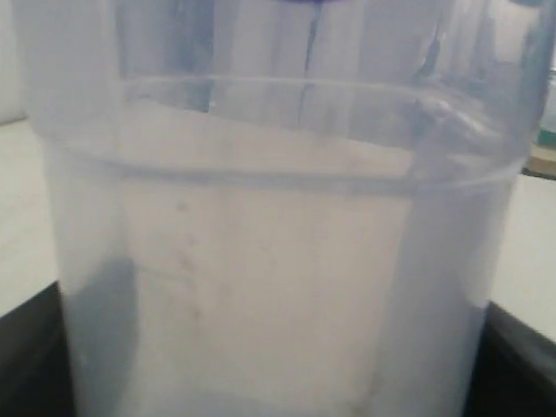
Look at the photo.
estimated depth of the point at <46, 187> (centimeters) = 39
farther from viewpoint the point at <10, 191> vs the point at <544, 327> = point at <10, 191>
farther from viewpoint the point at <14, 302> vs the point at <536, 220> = point at <536, 220>
